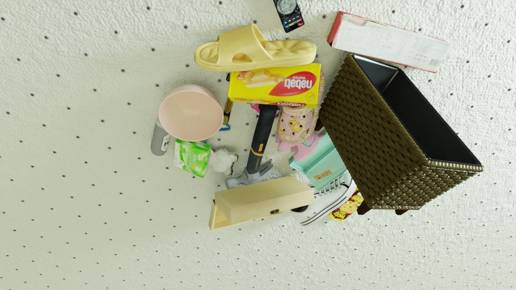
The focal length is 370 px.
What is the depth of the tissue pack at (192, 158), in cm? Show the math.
Opposite edges: (202, 141), (202, 177)
True size parallel to the image plane ≈ 9.9 cm
Size in pixels = 177 - 141 = 36 px
Distance = focal length * true size / size in pixels = 370 * 9.9 / 36 = 101.8 cm
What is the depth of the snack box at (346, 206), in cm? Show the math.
Opposite edges: (329, 216), (358, 189)
True size parallel to the image plane ≈ 13.1 cm
Size in pixels = sqrt((358 - 329)^2 + (216 - 189)^2) = 40 px
Distance = focal length * true size / size in pixels = 370 * 13.1 / 40 = 121.2 cm
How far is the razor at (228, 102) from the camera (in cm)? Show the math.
Opposite edges: (230, 73), (226, 124)
True size parallel to the image plane ≈ 12.6 cm
Size in pixels = sqrt((230 - 226)^2 + (124 - 73)^2) = 51 px
Distance = focal length * true size / size in pixels = 370 * 12.6 / 51 = 91.4 cm
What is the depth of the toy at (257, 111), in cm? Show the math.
Opposite edges: (251, 107), (279, 110)
True size parallel to the image plane ≈ 7.2 cm
Size in pixels = sqrt((279 - 251)^2 + (110 - 107)^2) = 28 px
Distance = focal length * true size / size in pixels = 370 * 7.2 / 28 = 95.1 cm
